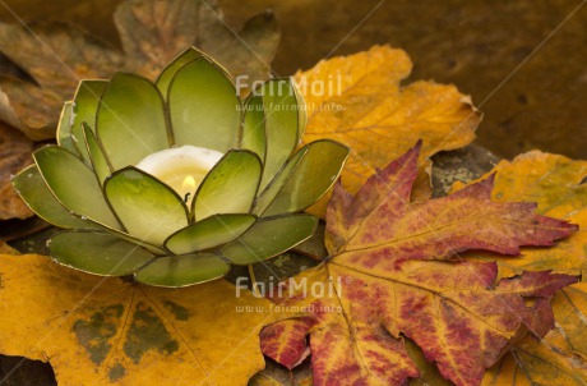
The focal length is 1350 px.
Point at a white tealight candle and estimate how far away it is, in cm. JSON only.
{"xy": [181, 168], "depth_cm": 60.1}
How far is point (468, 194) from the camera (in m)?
0.602
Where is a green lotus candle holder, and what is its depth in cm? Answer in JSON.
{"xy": [179, 174], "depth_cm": 60.0}
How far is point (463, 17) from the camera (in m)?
0.891
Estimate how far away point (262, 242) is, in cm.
56.4
